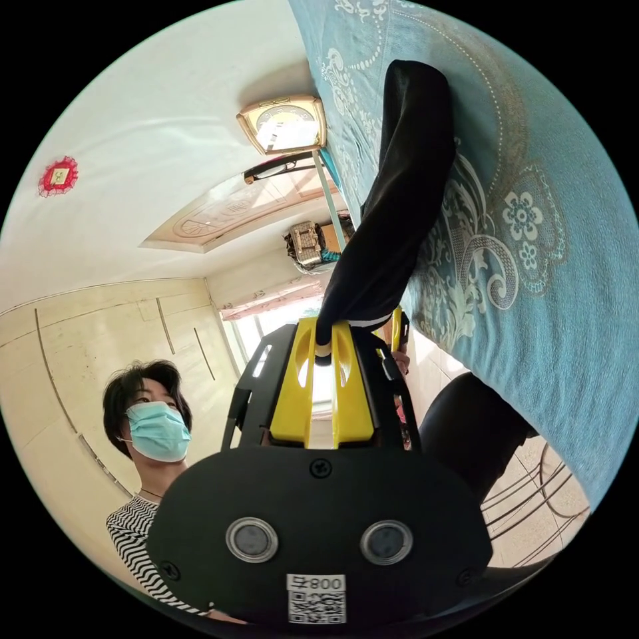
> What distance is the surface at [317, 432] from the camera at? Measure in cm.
382.6 centimeters
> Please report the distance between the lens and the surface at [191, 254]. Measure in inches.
81.6 inches
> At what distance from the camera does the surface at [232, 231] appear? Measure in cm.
209.7 centimeters
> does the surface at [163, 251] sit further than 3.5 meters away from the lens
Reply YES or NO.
NO
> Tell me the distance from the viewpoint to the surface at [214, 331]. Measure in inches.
141.5 inches
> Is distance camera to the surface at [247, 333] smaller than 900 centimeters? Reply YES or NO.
YES
